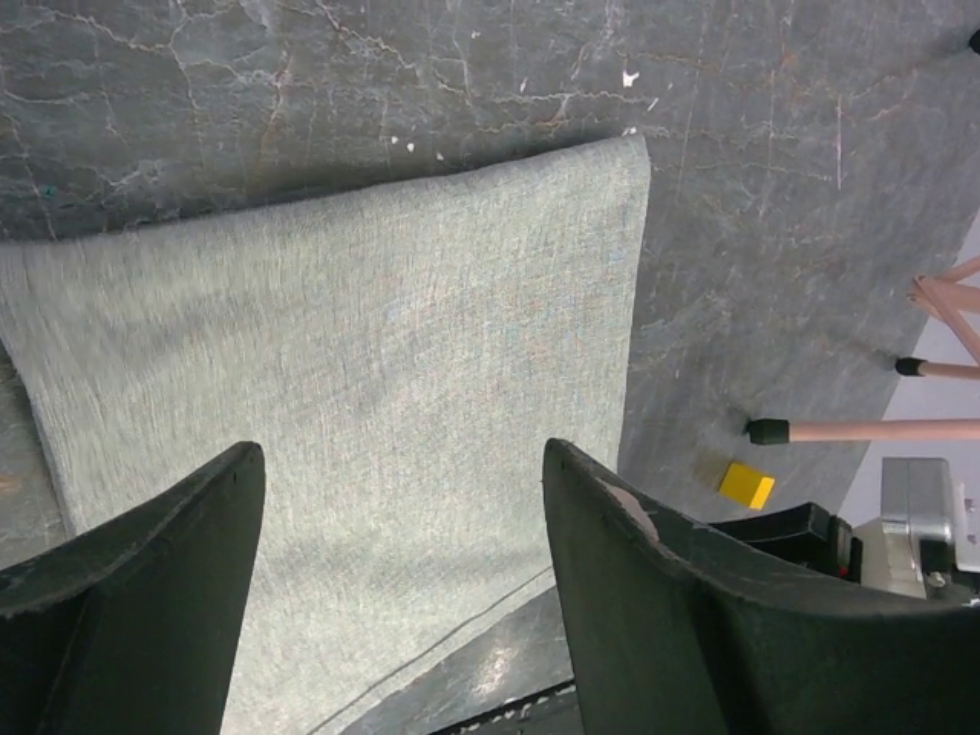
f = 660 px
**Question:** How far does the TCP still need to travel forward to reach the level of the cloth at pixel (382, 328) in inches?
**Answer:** 3.5 in.

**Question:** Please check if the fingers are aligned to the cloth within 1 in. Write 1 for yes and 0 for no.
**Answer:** 0

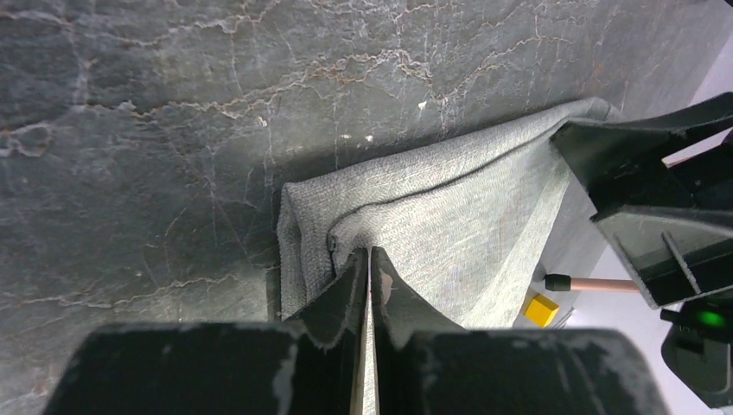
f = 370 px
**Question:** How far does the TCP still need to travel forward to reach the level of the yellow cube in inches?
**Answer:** 3.9 in.

